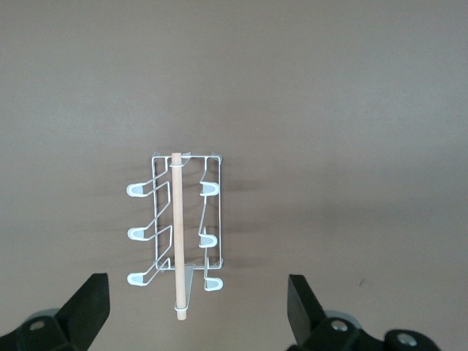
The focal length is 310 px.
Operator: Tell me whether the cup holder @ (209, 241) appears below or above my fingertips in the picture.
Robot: above
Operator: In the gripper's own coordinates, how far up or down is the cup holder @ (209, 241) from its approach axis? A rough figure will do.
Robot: 0.06 m down
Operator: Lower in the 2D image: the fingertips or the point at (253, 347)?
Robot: the point at (253, 347)
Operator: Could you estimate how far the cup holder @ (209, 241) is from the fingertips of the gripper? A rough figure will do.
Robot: about 0.30 m
